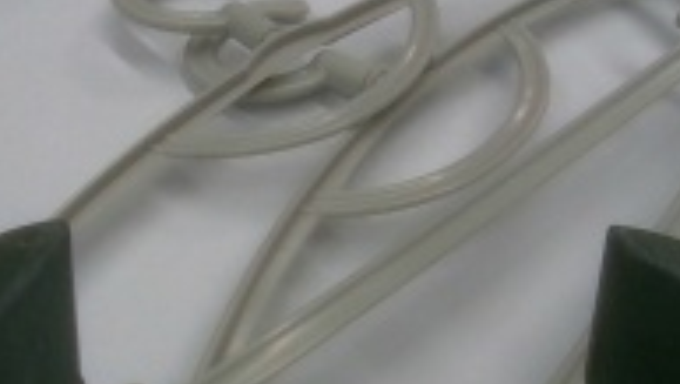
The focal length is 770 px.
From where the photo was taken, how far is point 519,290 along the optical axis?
0.233 meters

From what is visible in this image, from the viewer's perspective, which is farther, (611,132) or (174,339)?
(611,132)

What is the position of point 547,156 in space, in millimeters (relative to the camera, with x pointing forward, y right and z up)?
(249, 64, 11)

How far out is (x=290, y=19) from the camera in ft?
1.026

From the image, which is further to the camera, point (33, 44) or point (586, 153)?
point (33, 44)

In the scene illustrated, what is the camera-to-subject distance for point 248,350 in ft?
0.629

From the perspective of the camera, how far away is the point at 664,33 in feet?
1.045

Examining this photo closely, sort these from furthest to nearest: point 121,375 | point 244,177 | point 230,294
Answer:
point 244,177, point 230,294, point 121,375

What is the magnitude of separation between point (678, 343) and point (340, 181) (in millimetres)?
171

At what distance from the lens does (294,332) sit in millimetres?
197

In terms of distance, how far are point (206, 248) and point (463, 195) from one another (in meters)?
0.086

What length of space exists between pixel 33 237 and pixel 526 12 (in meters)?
0.256

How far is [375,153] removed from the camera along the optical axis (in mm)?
267

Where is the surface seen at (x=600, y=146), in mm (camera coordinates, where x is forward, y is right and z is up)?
(275, 89, 16)

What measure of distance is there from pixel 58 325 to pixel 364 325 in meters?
0.142

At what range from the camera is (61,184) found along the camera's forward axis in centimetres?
25.0

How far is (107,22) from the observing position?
30.8 centimetres

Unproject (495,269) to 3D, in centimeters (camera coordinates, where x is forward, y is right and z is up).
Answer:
(23.7, 4.6, -2.4)

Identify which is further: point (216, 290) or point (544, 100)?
point (544, 100)

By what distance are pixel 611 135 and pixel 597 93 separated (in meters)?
0.022

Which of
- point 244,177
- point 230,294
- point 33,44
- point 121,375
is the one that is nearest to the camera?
point 121,375

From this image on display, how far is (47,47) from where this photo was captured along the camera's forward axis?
29.6 cm

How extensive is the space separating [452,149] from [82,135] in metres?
0.130
